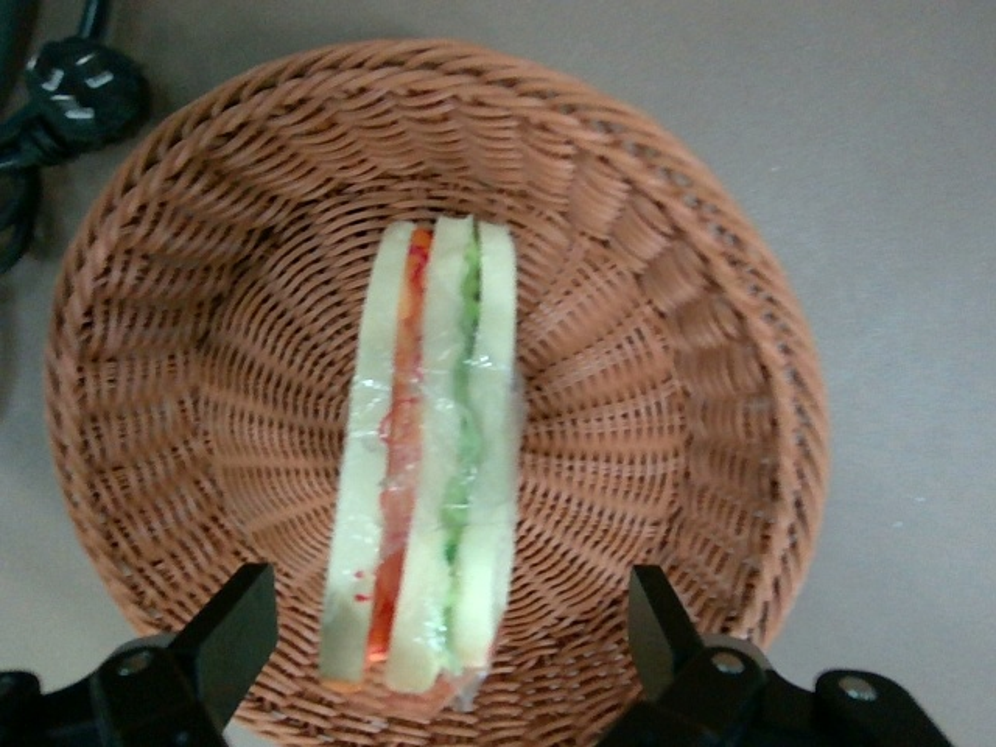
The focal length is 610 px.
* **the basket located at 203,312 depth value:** 10.1 inches
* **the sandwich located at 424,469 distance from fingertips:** 1.2 inches
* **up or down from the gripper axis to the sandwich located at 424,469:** up
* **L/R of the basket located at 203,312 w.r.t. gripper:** left
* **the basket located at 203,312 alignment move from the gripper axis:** 4.5 inches to the left, then 2.6 inches up
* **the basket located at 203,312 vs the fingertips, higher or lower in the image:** higher
